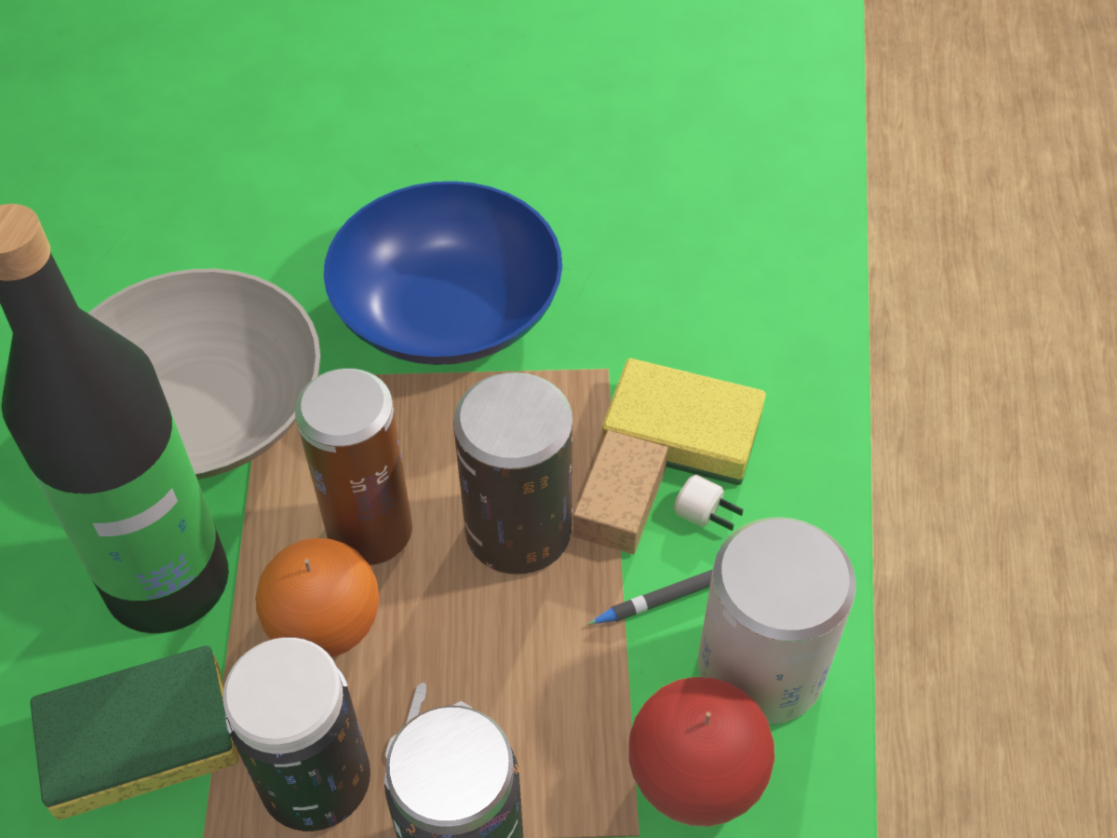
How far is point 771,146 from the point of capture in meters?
1.059

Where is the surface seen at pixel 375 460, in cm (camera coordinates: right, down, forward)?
(-10.1, 2.3, 74.8)

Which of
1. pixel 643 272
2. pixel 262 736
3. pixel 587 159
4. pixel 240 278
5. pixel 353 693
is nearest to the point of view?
pixel 262 736

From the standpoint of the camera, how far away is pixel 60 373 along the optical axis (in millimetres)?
638

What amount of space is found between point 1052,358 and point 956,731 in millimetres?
640

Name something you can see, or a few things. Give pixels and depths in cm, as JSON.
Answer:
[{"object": "pen", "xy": [655, 598], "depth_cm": 80.8}]

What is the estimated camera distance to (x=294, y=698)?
65.3 centimetres

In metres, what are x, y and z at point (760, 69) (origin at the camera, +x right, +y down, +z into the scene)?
(0.166, -0.287, 1.115)

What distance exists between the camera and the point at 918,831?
5.226 ft

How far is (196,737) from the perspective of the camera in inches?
29.08

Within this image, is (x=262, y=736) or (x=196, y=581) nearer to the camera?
(x=262, y=736)

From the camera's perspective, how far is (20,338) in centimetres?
62.7

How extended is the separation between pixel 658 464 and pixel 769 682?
0.173 m

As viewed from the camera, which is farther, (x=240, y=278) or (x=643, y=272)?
(x=643, y=272)

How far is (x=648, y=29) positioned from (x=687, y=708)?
0.653 metres

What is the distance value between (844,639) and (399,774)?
0.308 metres

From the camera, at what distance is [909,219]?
219.2cm

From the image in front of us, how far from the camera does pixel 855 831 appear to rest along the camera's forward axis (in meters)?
0.735
